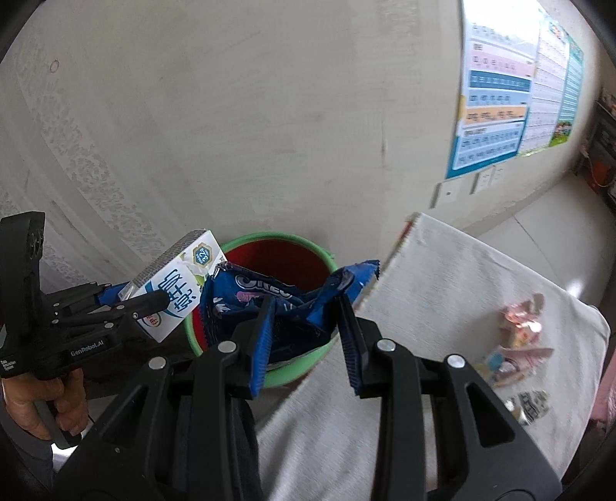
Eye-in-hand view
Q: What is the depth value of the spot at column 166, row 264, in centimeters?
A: It's roughly 18.1 centimeters from the lens.
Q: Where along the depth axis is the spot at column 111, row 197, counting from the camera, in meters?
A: It's 0.285 meters away.
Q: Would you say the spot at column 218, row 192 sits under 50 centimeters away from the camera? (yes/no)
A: Yes
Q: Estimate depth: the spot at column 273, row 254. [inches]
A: 16.4 inches.
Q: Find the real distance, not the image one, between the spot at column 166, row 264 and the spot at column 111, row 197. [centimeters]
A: That's roughly 24.2 centimeters.
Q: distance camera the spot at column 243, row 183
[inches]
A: 14.4 inches or so.
